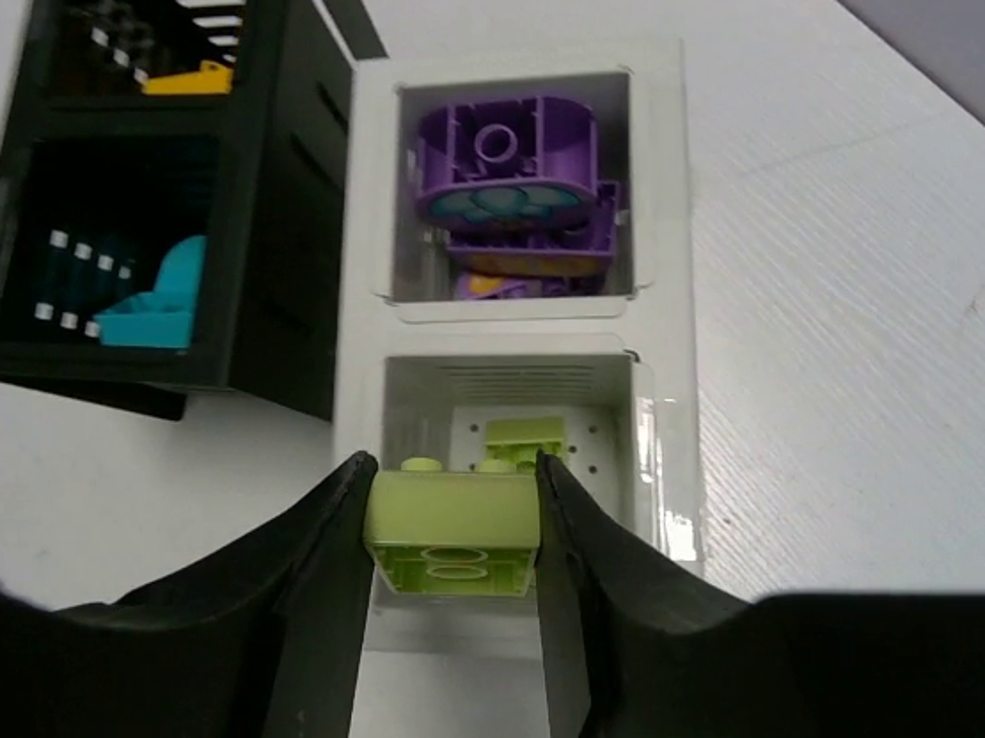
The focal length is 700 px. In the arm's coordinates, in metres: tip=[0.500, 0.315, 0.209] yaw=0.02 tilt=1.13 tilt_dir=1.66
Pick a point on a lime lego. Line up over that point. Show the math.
Lime lego: at (451, 543)
Going straight down, the gripper lands at: (457, 471)
Error right in the image: about 0.003 m
Error up in the image: about -0.016 m
Image right, in the arm's axes = (cos(yaw), sin(yaw)) = (cos(0.02), sin(0.02)) = (1.000, 0.020)
Image up, in the arm's axes = (-sin(yaw), cos(yaw)) = (-0.020, 1.000)
Move = error right * image right + error up * image up = 0.003 * (1.000, 0.020) + (-0.016) * (-0.020, 1.000) = (0.003, -0.016) m
Target = tip + move = (0.500, 0.315) + (0.003, -0.016) = (0.503, 0.299) m
Distance to move = sqrt(0.003^2 + (-0.016)^2) = 0.016 m
Lined up before the move (within 0.02 m)? 0.016 < 0.02, so yes
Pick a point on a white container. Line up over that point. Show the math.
White container: at (673, 171)
Going straight down, the gripper lands at: (457, 471)
Error right in the image: about 0.056 m
Error up in the image: about 0.095 m
Image right, in the arm's axes = (cos(yaw), sin(yaw)) = (cos(0.02), sin(0.02)) = (1.000, 0.020)
Image up, in the arm's axes = (-sin(yaw), cos(yaw)) = (-0.020, 1.000)
Move = error right * image right + error up * image up = 0.056 * (1.000, 0.020) + 0.095 * (-0.020, 1.000) = (0.054, 0.096) m
Target = tip + move = (0.500, 0.315) + (0.054, 0.096) = (0.554, 0.411) m
Distance to move = sqrt(0.054^2 + 0.096^2) = 0.110 m
Lined up before the move (within 0.02 m)? 0.110 >= 0.02, so no
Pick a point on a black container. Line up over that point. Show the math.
Black container: at (284, 171)
Going straight down, the gripper lands at: (457, 471)
Error right in the image: about -0.077 m
Error up in the image: about 0.116 m
Image right, in the arm's axes = (cos(yaw), sin(yaw)) = (cos(0.02), sin(0.02)) = (1.000, 0.020)
Image up, in the arm's axes = (-sin(yaw), cos(yaw)) = (-0.020, 1.000)
Move = error right * image right + error up * image up = -0.077 * (1.000, 0.020) + 0.116 * (-0.020, 1.000) = (-0.079, 0.114) m
Target = tip + move = (0.500, 0.315) + (-0.079, 0.114) = (0.421, 0.429) m
Distance to move = sqrt((-0.079)^2 + 0.114^2) = 0.139 m
Lined up before the move (within 0.02 m)? 0.139 >= 0.02, so no
